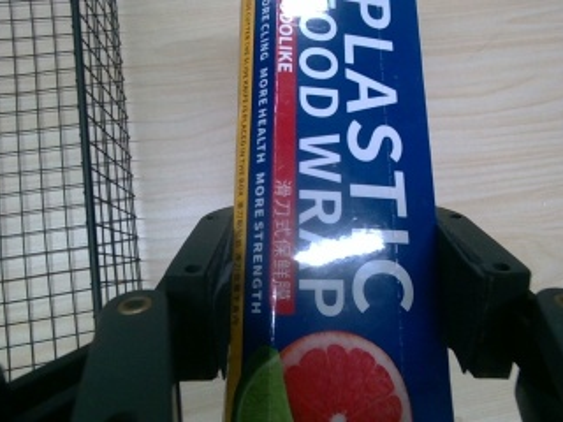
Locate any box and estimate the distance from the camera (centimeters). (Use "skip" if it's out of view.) (343,218), 8.6 cm
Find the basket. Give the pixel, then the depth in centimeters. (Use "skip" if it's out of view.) (18,176), 24.1 cm
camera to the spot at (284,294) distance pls 8.0 cm
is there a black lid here no
